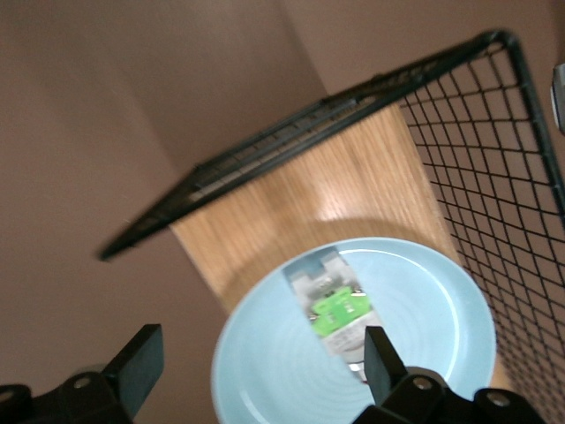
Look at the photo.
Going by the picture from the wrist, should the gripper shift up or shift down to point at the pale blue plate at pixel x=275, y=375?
down
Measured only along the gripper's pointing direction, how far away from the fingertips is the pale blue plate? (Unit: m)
0.063
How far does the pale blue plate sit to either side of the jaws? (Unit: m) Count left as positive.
-0.004
